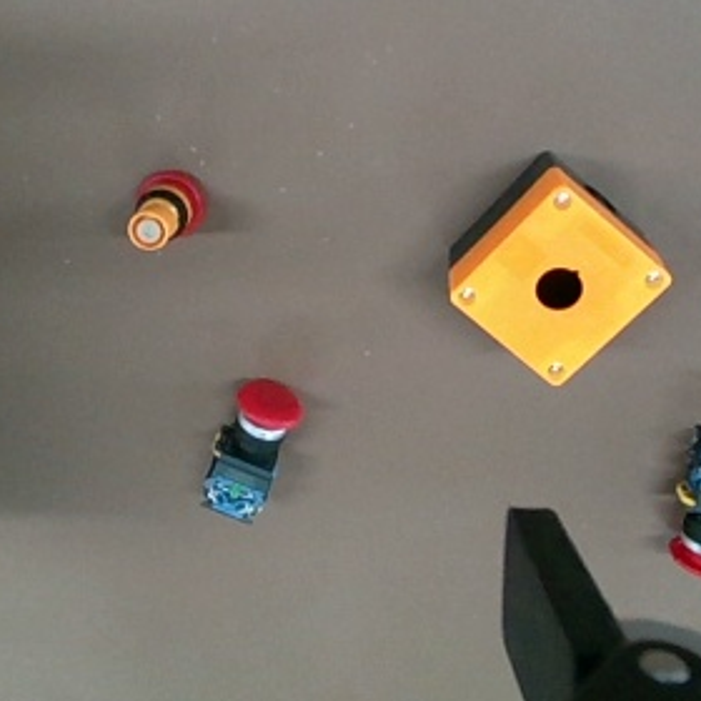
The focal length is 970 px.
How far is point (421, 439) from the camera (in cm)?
56.2
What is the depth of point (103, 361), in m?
0.573
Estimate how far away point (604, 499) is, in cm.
55.9
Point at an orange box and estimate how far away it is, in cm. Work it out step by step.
Location: (552, 271)
Edge pixels: (488, 211), (613, 337)
Size in pixels = √((613 − 488)² + (337 − 211)²) = 177 px
Actual size ≈ 8.6 cm
Depth = focal length × actual size ÷ size in pixels = 970 × 8.6 ÷ 177 = 47.1 cm
